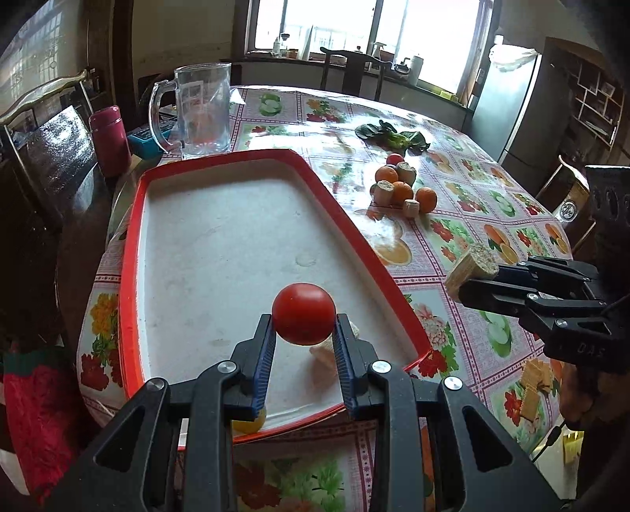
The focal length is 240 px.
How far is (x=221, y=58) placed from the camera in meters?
1.145

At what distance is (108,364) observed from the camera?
0.135m

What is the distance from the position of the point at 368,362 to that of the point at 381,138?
48.7cm

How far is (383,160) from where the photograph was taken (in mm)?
400

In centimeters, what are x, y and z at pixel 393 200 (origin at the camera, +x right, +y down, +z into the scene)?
(12.2, -7.8, 30.4)

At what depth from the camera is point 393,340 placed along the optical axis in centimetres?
18.1

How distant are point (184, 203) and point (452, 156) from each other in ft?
1.917

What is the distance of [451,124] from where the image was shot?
56.84 inches

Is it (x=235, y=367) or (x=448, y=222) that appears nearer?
(x=235, y=367)

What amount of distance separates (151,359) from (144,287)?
0.224ft

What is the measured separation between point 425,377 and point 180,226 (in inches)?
10.80

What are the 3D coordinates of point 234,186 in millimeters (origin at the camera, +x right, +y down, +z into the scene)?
(-85, -89, 284)

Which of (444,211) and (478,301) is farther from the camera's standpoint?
(444,211)

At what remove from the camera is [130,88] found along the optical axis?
1.025 meters

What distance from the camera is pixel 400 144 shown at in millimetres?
434

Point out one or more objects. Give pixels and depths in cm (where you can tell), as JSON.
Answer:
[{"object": "glass mug", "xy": [199, 112]}, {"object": "magenta flask", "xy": [110, 140], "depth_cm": 29.2}, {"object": "red-rimmed white tray", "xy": [134, 252], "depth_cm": 18.1}, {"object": "red tomato", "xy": [303, 313], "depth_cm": 10.6}]

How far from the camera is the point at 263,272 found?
0.690 ft

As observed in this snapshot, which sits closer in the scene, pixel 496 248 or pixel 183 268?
pixel 183 268
